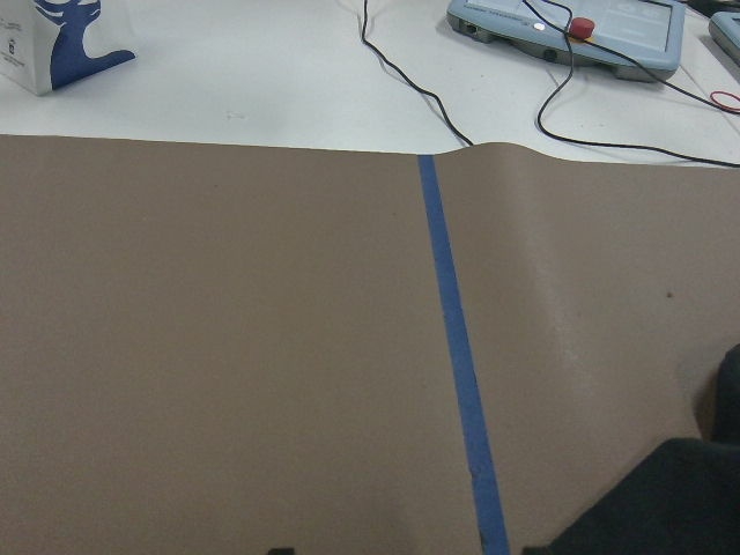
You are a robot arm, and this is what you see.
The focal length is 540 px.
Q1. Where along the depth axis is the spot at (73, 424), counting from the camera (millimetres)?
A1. 216 mm

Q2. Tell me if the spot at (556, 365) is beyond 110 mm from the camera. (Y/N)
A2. Y

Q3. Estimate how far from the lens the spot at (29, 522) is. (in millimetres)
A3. 192 mm

